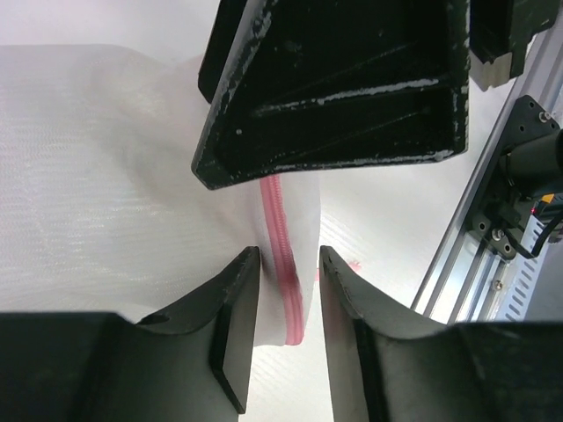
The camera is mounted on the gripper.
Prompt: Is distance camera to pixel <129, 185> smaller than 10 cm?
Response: Nope

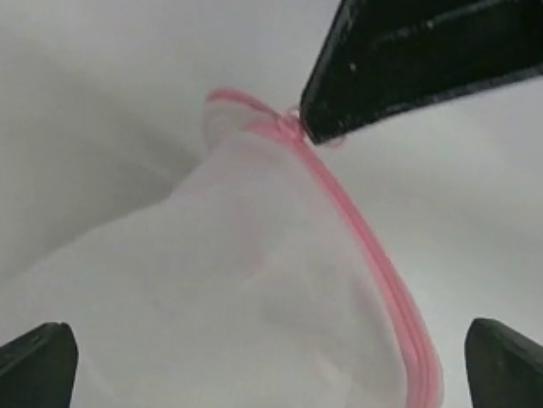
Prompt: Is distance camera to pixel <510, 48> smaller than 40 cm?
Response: Yep

